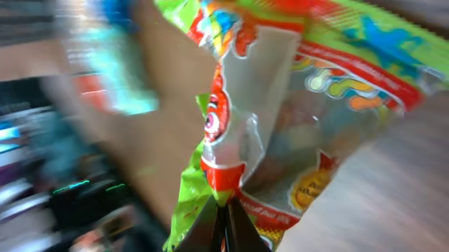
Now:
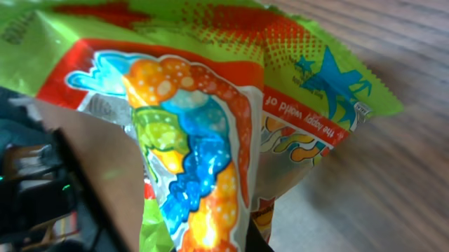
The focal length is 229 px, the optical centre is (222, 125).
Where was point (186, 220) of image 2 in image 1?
moved
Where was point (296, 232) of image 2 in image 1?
hidden
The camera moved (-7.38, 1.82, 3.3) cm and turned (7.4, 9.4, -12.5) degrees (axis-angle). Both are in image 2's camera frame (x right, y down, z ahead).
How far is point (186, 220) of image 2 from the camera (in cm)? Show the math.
Same point in image 1: it moved, so can't triangulate
Depth ≈ 5.8 cm
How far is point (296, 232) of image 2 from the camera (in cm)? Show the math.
Same point in image 1: hidden, so can't triangulate
Depth ≈ 18.2 cm
